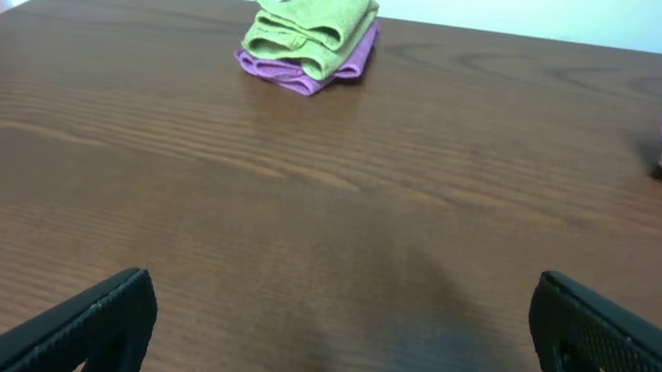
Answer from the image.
1. gripper pushed 20 cm where it points... still short of the cloth at (281, 71)?
yep
2. Exercise: find the lateral displacement from the fingertips to the cloth at (281, 71). Round it. Answer in a sentence.
My estimate is 6 cm to the left.
